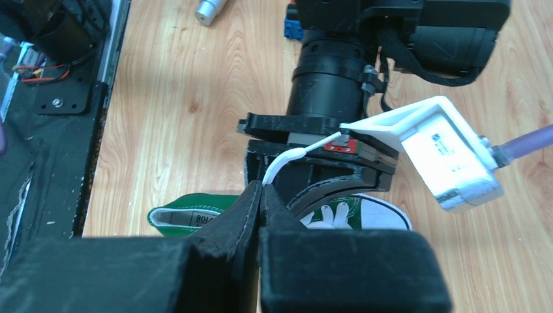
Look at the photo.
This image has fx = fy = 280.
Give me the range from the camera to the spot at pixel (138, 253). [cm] 3.3 cm
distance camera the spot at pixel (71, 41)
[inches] 13.9 in
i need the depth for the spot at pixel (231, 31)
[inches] 16.0 in
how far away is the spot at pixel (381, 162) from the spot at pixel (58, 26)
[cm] 39.4 cm
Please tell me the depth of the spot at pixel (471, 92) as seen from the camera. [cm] 37.0 cm
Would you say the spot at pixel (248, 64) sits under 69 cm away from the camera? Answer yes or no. Yes
